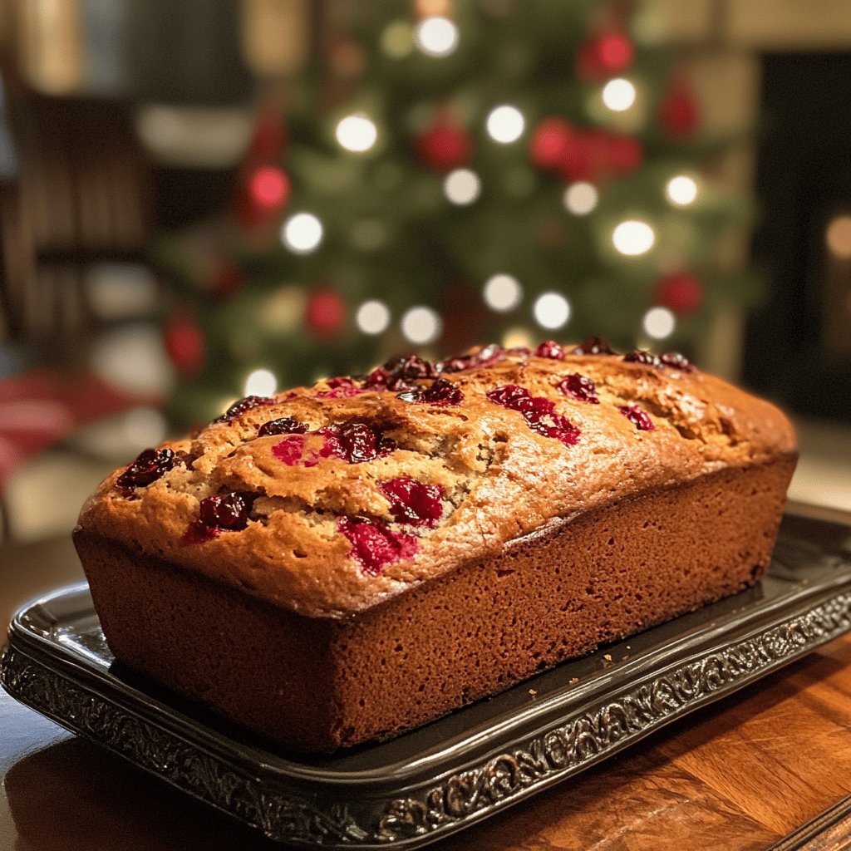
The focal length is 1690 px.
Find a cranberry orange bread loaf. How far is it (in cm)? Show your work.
Position in the image: (432, 533)
Endpoints: (95, 605), (794, 452)
Apparent span = sqrt((794 - 95)^2 + (605 - 452)^2) = 716 px
Physical span ≈ 22.0 cm
Distance from the camera = focal length * physical span / apparent span = 1690 * 22.0 / 716 = 51.9 cm
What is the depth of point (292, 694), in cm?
47.3
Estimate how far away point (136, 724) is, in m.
0.480
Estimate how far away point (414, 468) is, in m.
0.513
